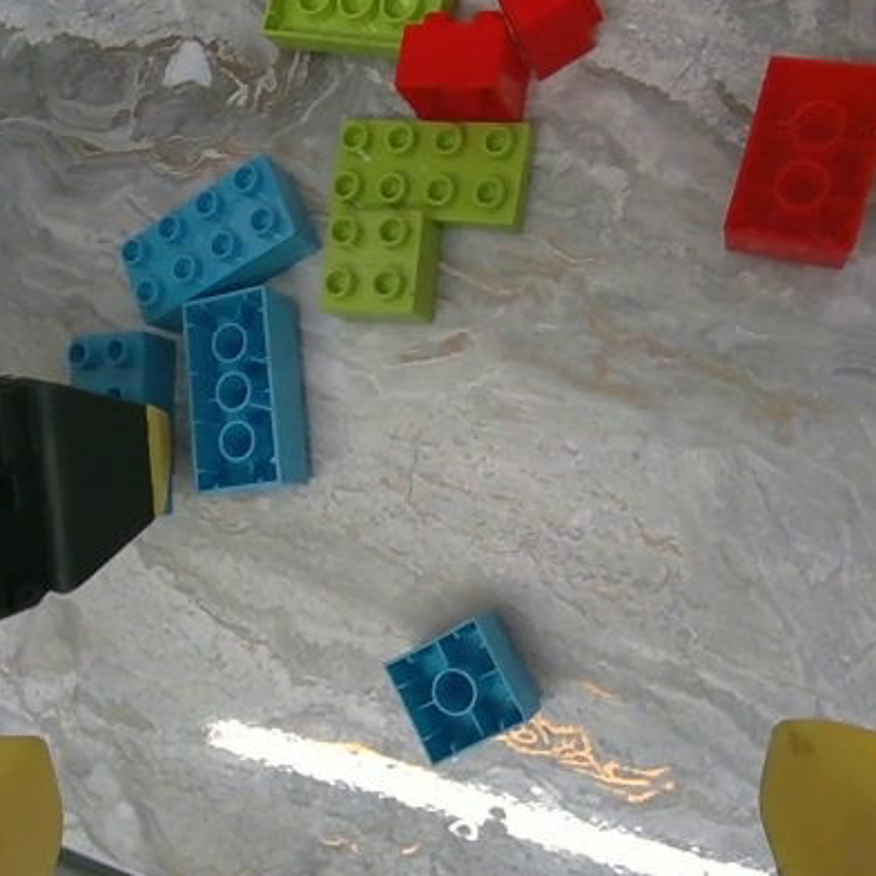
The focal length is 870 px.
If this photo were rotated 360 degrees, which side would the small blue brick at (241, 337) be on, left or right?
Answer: Left
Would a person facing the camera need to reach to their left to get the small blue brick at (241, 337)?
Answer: No
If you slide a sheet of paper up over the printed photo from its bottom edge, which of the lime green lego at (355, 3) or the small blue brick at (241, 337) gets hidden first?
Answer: The small blue brick
